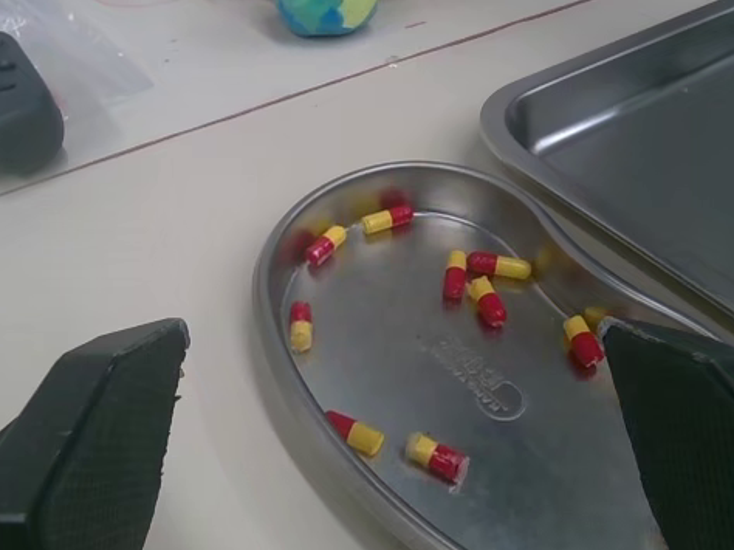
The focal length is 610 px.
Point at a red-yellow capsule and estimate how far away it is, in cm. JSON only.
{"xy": [586, 350], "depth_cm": 19.8}
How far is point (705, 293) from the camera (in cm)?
19.0
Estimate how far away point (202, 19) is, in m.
0.402
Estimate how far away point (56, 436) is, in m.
0.063
